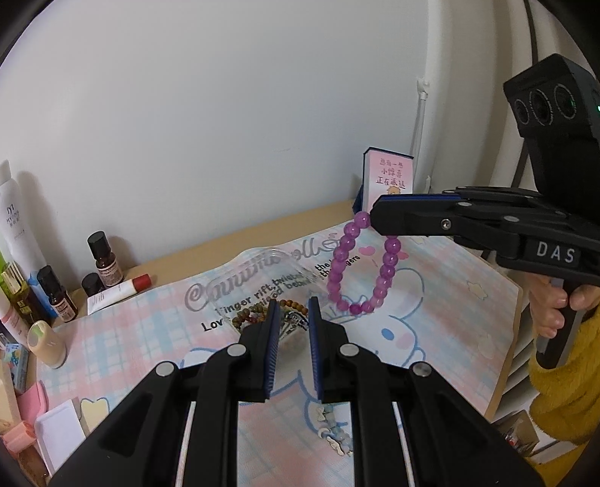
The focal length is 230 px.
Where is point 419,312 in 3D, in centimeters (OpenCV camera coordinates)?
(16.8, 9.5, 28.5)

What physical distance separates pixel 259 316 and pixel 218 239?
0.648 ft

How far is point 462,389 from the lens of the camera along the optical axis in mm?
183

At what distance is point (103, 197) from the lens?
24.3 cm

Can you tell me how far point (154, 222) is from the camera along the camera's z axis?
12.55 inches

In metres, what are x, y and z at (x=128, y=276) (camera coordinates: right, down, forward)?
(-0.268, 0.049, 0.291)

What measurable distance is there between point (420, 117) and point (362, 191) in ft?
1.411

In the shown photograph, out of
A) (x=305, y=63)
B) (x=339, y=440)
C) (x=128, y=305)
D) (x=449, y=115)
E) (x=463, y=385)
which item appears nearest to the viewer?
(x=339, y=440)

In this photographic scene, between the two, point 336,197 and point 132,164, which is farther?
point 336,197

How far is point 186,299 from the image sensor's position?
0.884 ft

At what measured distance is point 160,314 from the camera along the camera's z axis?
0.241m

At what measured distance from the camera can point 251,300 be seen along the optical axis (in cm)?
28.2

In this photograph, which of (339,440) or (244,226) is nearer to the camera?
(339,440)

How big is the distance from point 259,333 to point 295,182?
16.01 inches

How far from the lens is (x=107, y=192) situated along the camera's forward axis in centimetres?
24.5

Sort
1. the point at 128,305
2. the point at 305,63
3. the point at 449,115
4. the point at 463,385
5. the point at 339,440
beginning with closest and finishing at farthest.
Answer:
the point at 339,440, the point at 463,385, the point at 128,305, the point at 305,63, the point at 449,115

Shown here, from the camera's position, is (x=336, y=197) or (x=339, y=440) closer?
(x=339, y=440)

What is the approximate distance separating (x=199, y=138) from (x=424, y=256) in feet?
1.434

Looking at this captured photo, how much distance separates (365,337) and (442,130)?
644 millimetres

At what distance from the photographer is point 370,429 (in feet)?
0.142

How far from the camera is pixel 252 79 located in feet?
0.988

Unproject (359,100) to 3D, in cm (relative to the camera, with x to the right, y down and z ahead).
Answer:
(13.9, -33.3, 45.6)

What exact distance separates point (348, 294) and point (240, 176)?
0.261 m
